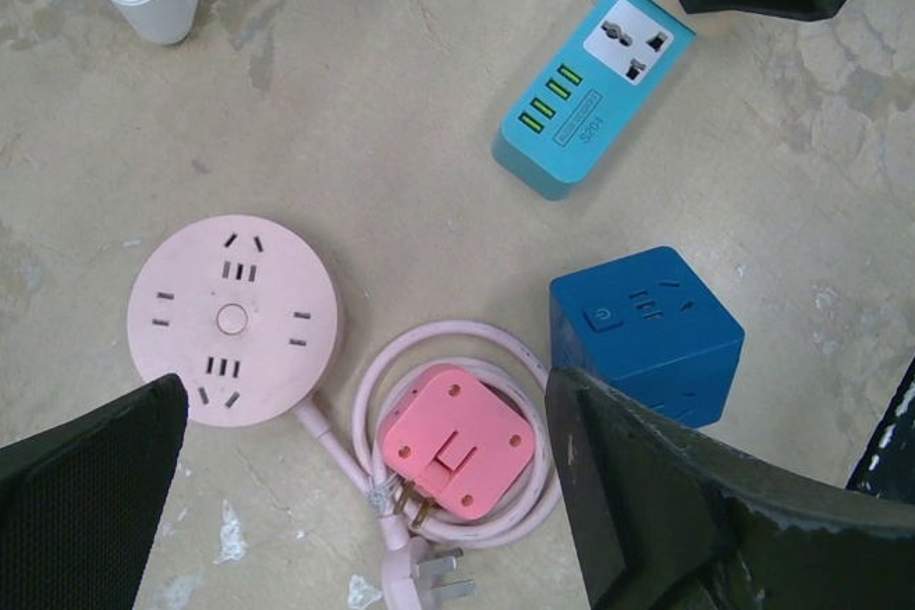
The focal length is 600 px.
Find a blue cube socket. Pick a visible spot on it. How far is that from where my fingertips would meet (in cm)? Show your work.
Where the fingertips would meet: at (373, 379), depth ≈ 14.8 cm
Blue cube socket: at (645, 330), depth ≈ 23.5 cm
Forward = object depth - fingertip depth = 23.5 - 14.8 = 8.7 cm
Right of the fingertips ≈ 10.2 cm
Down from the fingertips ≈ -0.5 cm
Total distance = sqrt(forward^2 + right^2 + down^2) = sqrt(8.7^2 + 10.2^2 + (-0.5)^2) = 13.4 cm
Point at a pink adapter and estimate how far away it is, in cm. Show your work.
Position in the image: (456, 436)
Edge pixels: (402, 397), (510, 487)
Span in the image = sqrt((510 - 402)^2 + (487 - 397)^2) = 141 px
Real span ≈ 6.8 cm
Depth = focal length * real span / span in the image = 600 * 6.8 / 141 = 28.9 cm
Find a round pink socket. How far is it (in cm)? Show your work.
Position in the image: (234, 304)
Edge pixels: (154, 252), (316, 386)
Span in the image = sqrt((316 - 154)^2 + (386 - 252)^2) = 210 px
Real span ≈ 10.0 cm
Depth = focal length * real span / span in the image = 600 * 10.0 / 210 = 28.6 cm
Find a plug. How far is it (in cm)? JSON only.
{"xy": [415, 568], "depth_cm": 26.6}
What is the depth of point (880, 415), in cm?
30.0
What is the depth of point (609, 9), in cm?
29.5
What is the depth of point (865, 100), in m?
0.320
